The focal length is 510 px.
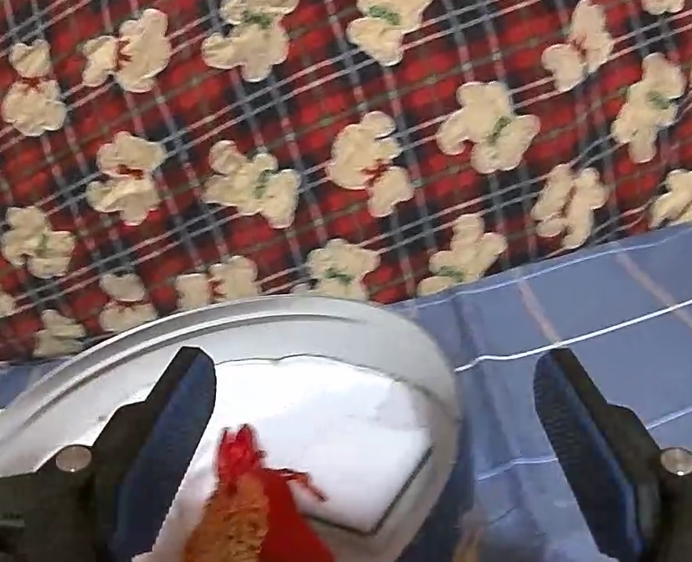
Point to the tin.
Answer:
(434, 395)

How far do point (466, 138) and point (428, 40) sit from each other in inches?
3.19

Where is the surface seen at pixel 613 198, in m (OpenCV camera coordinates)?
(0.228, -0.066, 0.392)

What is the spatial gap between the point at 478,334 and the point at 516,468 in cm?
13.2

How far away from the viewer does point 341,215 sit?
40.3 centimetres

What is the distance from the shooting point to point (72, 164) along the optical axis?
14.28 inches

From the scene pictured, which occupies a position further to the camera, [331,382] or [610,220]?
[610,220]

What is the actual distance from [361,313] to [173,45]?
23.5 cm

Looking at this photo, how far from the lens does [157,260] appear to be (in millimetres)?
410

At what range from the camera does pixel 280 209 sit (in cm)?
39.9

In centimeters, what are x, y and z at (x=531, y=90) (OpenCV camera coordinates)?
(14.1, -14.3, 35.2)

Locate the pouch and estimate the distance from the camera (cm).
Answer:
(255, 554), 16.8 cm

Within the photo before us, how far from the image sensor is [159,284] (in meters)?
0.42

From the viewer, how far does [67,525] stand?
0.206 ft

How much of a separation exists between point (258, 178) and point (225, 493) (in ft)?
0.82

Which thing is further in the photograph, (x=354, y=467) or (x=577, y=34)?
(x=577, y=34)

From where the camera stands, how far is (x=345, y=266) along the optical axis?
0.42 meters

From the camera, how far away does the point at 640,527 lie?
6.3 centimetres

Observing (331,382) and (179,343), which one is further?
(179,343)
